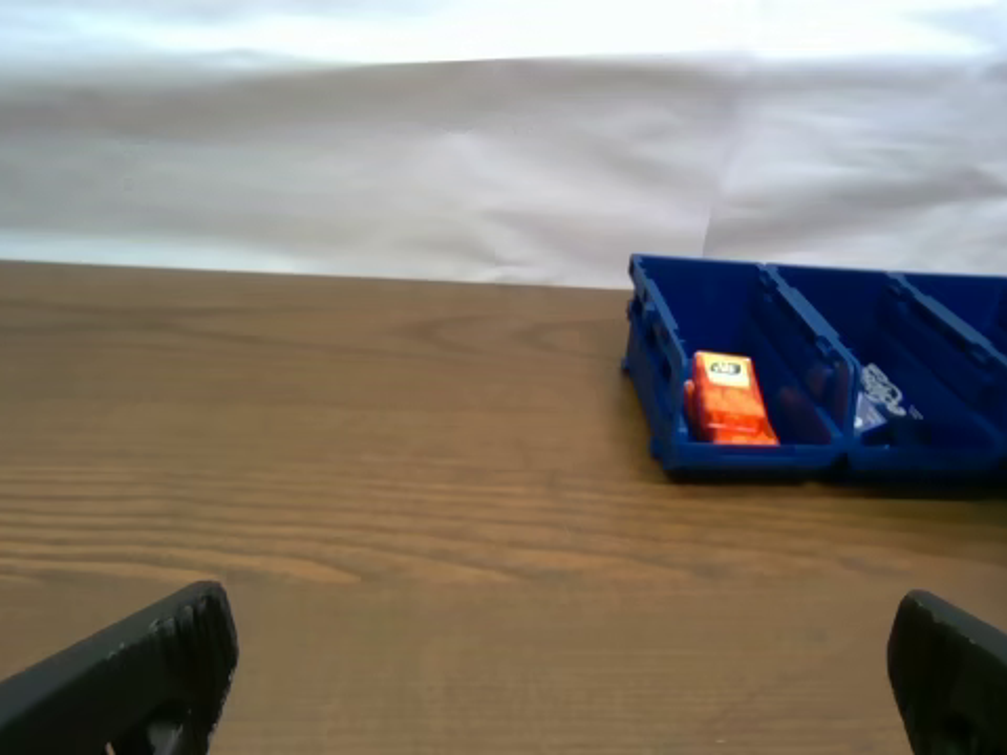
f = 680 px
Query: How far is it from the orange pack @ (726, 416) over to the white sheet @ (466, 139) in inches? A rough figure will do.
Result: approx. 13 inches
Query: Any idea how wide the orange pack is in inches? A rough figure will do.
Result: approx. 2 inches
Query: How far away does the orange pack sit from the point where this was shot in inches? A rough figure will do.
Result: approx. 15 inches
